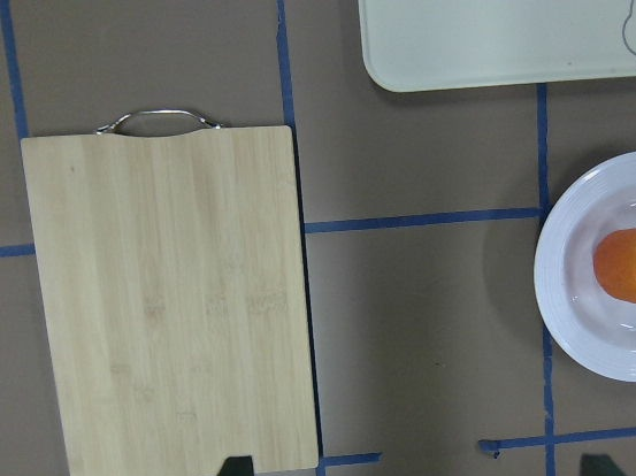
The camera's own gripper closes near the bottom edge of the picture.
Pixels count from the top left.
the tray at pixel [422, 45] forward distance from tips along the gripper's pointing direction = 14.3 in
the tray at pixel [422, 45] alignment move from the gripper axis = right: 1.3 in, up: 9.2 in
